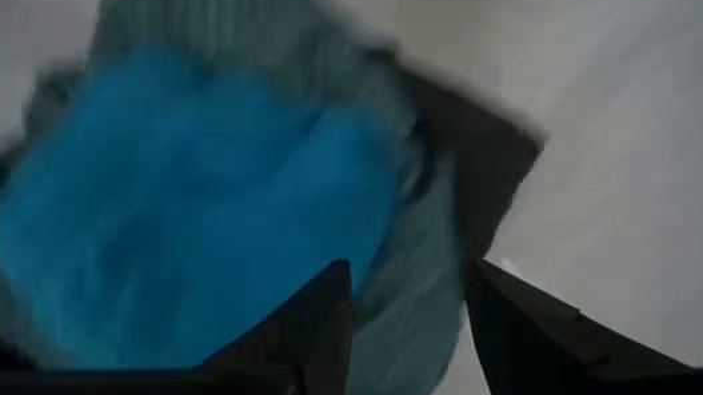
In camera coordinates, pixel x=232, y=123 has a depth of 183 mm.
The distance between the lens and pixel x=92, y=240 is 167 mm.
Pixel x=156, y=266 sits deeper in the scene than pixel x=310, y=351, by 106 mm.
